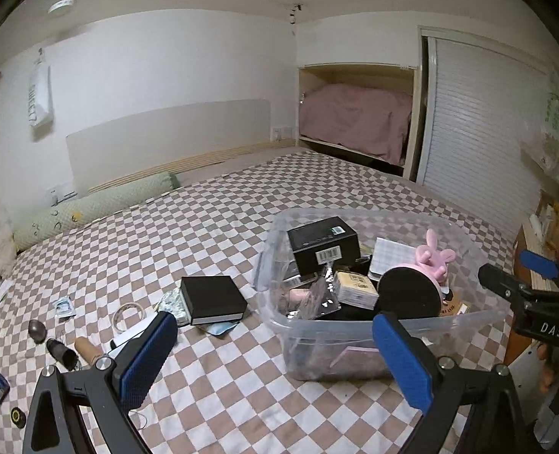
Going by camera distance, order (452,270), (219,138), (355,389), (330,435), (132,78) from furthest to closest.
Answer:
(219,138) → (132,78) → (452,270) → (355,389) → (330,435)

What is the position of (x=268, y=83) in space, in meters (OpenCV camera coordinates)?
(-0.061, -0.892, 1.244)

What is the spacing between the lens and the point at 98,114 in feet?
2.415

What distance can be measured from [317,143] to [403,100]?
722mm

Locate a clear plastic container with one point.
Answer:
(461,320)

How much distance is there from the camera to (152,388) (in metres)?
0.290

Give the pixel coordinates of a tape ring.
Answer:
(129, 317)

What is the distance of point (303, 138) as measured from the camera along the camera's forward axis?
5.041ft

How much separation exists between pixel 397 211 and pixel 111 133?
1.298 m

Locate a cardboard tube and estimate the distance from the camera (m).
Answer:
(89, 351), 0.295 m

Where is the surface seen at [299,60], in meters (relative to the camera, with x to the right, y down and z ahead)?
(0.139, -1.114, 1.269)

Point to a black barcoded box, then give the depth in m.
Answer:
(323, 244), 0.332 m

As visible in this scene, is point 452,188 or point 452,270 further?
point 452,188

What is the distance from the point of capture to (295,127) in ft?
5.011

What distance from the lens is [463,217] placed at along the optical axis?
0.758 meters

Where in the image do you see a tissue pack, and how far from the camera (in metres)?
(355, 288), 0.280 metres

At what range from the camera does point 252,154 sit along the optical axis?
1.358 m

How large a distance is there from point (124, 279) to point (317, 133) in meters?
1.340

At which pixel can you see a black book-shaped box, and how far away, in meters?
[214,299], 0.425 meters

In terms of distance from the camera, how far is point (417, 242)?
0.413m

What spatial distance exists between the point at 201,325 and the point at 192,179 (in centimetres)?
88.2

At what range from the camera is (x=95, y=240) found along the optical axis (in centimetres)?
67.8

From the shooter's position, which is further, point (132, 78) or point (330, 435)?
point (132, 78)
